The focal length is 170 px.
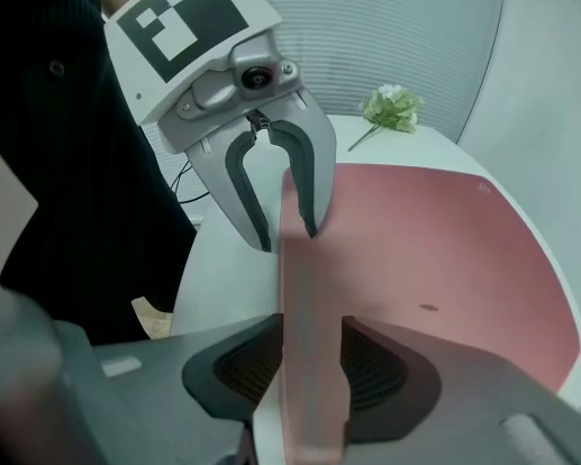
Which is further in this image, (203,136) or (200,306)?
(200,306)

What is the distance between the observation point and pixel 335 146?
111 mm

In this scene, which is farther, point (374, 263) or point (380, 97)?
point (380, 97)

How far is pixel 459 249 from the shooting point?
131mm

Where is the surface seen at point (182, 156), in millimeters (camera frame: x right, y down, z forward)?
(-661, -453, 921)

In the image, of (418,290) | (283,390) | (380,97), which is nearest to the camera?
(283,390)

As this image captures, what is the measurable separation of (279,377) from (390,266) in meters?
0.13

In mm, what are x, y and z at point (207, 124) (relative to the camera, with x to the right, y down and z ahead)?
(-53, -66, 92)

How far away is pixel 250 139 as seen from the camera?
0.10 m

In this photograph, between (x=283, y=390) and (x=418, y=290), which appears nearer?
(x=283, y=390)

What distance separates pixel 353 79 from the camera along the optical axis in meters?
0.57

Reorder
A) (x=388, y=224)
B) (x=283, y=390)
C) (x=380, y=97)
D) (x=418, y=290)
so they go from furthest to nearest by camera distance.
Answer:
(x=380, y=97) → (x=388, y=224) → (x=418, y=290) → (x=283, y=390)

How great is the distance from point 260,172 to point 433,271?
10.26 inches

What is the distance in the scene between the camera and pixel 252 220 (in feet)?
0.39

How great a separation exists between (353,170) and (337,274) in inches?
7.09

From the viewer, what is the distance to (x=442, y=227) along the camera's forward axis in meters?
0.15

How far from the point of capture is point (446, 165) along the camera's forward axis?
260 mm

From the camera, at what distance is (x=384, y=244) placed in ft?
0.49

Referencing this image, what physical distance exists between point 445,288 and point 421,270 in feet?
0.09

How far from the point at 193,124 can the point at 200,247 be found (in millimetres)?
125

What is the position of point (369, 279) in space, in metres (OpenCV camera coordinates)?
(0.065, 0.039, 0.130)

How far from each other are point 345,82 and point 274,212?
0.79 meters

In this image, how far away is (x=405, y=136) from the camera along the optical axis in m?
0.35
